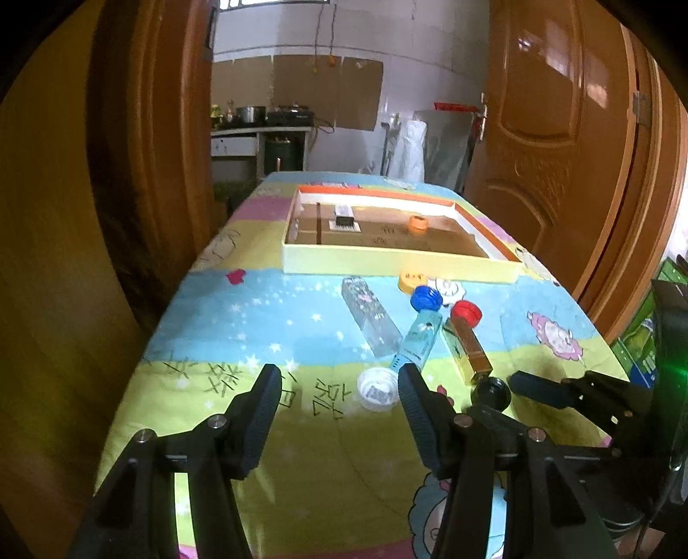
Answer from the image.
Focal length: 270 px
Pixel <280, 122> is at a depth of 4 feet.
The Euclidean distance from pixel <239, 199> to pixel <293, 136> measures 2 feet.
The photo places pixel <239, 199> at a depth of 6 feet.
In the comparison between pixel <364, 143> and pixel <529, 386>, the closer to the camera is pixel <529, 386>.
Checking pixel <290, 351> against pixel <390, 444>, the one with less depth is pixel <390, 444>.
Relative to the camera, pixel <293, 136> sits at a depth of 5 feet.
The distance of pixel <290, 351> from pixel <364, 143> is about 7 feet.
